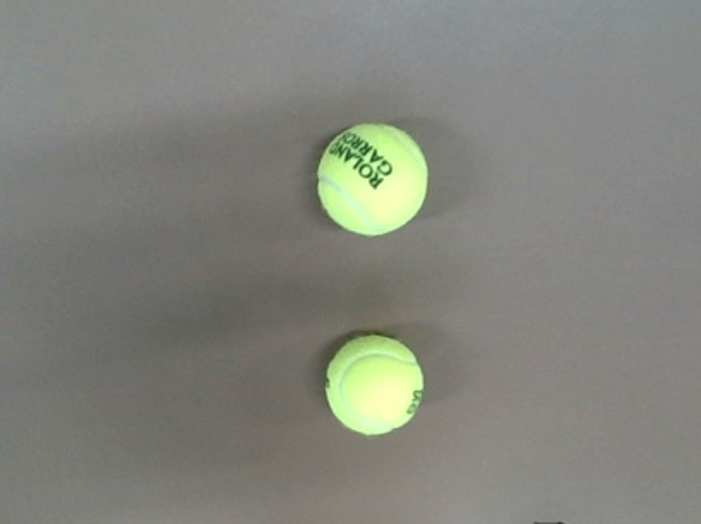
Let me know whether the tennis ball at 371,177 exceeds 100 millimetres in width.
No.

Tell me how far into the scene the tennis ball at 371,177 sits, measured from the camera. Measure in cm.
That's 37.9 centimetres.

